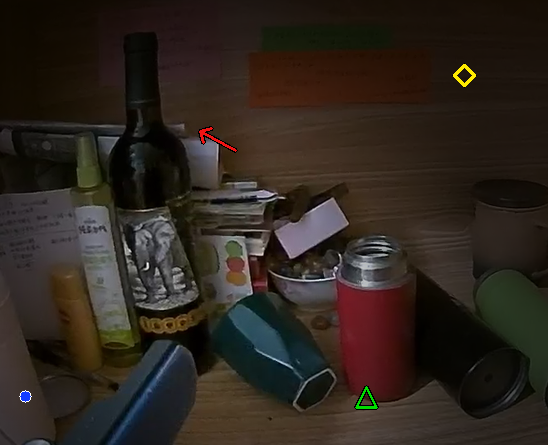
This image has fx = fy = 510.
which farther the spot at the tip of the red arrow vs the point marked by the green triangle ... spot at the tip of the red arrow
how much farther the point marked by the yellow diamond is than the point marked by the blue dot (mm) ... 217
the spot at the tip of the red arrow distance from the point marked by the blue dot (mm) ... 356
